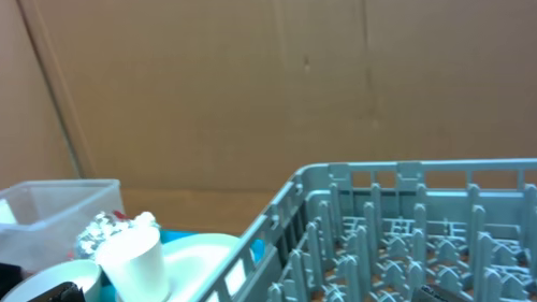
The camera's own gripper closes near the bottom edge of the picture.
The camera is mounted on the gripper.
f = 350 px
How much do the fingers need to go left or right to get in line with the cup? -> 13.7cm to the left
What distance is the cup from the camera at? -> 39.9cm
